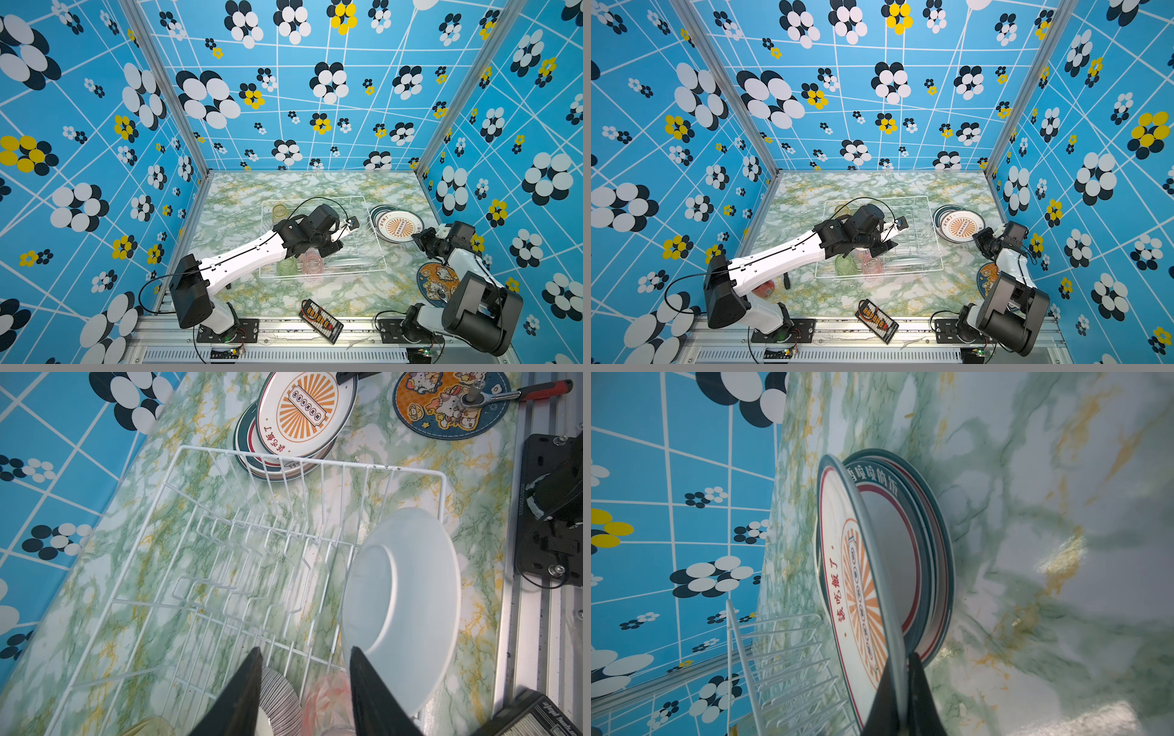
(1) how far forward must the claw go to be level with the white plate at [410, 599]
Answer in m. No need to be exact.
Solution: roughly 0.05 metres
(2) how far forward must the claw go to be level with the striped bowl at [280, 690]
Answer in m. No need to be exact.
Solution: roughly 0.08 metres
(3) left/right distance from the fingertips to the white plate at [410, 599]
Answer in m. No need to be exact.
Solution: 0.08 metres to the right
